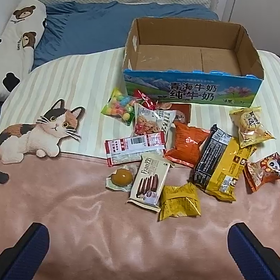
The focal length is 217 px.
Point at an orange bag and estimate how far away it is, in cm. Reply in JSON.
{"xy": [186, 143], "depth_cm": 44.4}
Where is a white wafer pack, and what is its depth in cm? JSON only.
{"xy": [149, 181], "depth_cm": 43.0}
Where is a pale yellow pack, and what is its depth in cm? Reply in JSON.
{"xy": [251, 126], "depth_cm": 42.7}
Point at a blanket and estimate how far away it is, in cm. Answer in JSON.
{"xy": [79, 224], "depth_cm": 41.1}
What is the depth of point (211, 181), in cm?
41.0
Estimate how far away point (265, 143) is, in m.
0.445
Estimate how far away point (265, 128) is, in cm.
45.6
